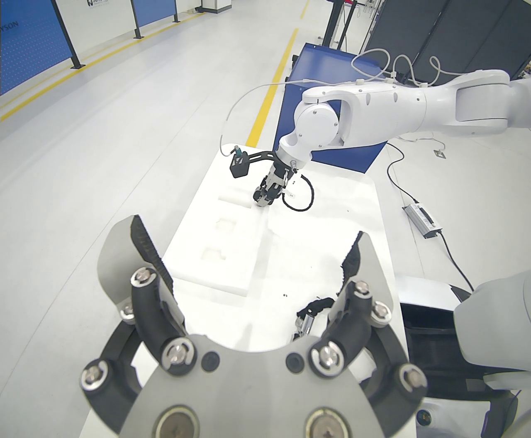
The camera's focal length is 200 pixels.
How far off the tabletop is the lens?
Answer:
~463 millimeters
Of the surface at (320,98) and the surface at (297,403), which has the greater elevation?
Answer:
the surface at (297,403)
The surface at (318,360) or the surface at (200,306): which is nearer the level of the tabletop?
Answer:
the surface at (200,306)
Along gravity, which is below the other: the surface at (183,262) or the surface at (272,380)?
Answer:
the surface at (183,262)
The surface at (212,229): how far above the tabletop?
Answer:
~33 millimeters
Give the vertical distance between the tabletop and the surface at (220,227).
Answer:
~32 millimeters
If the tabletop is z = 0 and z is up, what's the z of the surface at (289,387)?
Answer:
~394 millimeters
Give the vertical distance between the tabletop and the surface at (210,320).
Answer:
~0 millimeters
